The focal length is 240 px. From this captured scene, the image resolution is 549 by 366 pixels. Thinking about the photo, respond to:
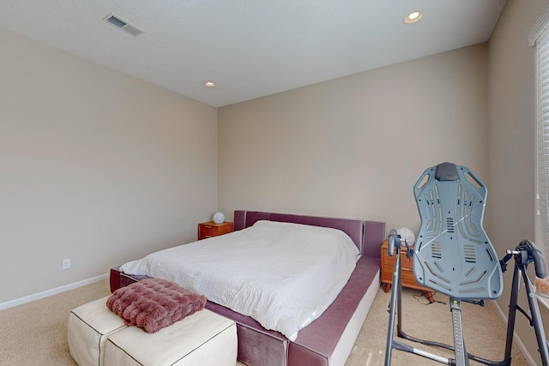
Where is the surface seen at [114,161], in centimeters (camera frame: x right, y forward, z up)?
(-220, 332, 29)

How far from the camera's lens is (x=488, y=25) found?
7.76ft

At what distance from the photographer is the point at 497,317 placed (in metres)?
2.27

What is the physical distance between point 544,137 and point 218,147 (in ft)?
14.4

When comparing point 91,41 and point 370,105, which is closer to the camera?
point 91,41

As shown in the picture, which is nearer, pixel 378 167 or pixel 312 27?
pixel 312 27

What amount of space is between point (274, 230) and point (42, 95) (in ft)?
10.2

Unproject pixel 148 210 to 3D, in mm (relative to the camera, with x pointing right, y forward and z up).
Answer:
(-1939, 3732, -424)

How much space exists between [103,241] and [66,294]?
675mm

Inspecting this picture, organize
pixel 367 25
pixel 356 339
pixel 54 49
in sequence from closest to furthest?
pixel 356 339
pixel 367 25
pixel 54 49

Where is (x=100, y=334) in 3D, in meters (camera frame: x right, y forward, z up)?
(-1.05, 1.47, -0.92)

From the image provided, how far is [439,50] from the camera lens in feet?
9.12

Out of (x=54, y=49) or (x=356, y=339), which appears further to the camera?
(x=54, y=49)

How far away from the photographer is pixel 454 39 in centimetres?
259

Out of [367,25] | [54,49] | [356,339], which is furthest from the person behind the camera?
[54,49]

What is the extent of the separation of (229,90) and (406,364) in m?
3.94

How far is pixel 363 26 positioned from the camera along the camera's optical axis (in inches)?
92.7

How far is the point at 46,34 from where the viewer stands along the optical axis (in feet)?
8.29

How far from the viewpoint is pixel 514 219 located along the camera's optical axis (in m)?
1.97

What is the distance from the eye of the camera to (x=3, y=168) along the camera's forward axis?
8.05 feet

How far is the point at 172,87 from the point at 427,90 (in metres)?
3.61

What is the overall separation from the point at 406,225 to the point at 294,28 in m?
2.58

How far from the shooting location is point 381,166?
10.4 ft
